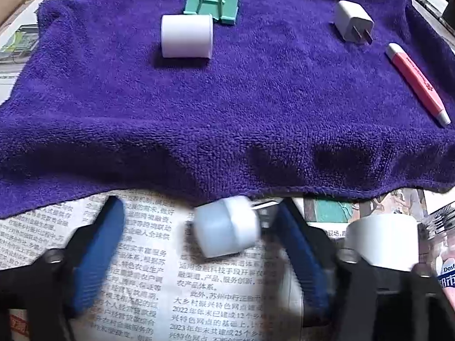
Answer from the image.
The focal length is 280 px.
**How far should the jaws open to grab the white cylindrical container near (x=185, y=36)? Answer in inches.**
1.2 in or so.

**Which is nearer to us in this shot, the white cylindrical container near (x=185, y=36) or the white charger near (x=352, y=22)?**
Pretty sure it's the white cylindrical container.

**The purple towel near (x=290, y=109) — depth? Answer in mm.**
Roughly 155 mm.

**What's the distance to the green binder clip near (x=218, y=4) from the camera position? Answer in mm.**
Around 200 mm.

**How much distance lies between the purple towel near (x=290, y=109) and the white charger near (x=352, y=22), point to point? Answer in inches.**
Just about 4.3 in.

